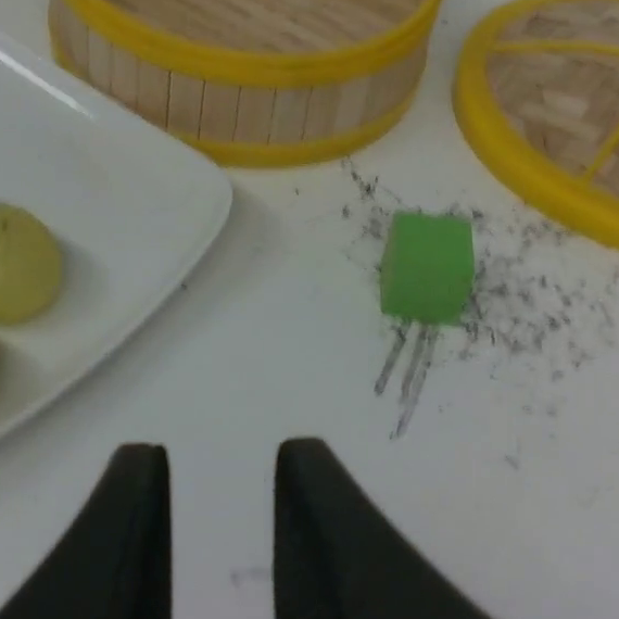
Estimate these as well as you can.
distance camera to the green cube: 17 inches
